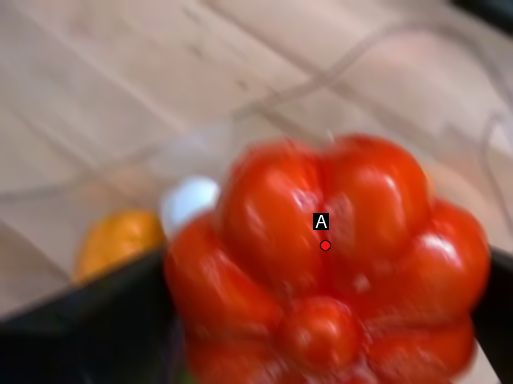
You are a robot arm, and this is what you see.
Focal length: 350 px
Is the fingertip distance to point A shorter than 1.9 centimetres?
no
